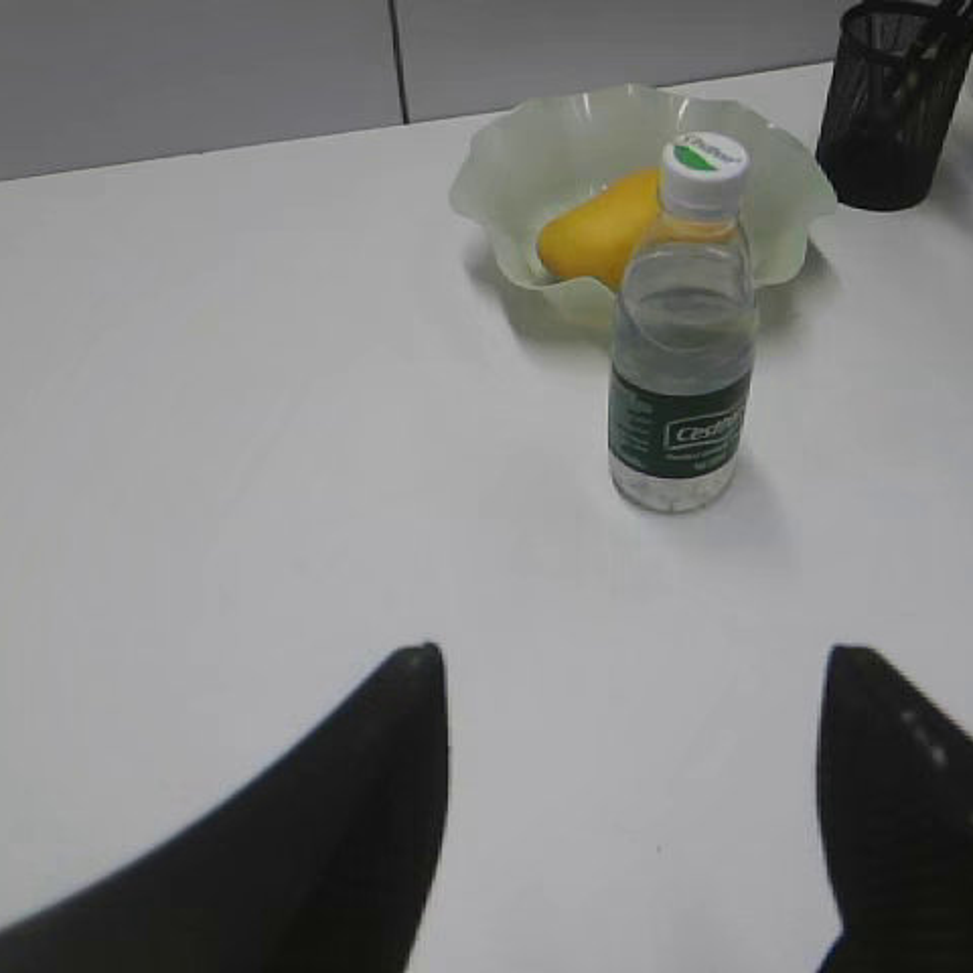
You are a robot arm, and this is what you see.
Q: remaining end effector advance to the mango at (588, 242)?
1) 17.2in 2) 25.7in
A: 1)
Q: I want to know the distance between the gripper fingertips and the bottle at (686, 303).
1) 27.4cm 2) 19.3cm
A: 1)
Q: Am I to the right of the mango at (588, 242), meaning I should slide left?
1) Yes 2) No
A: 1)
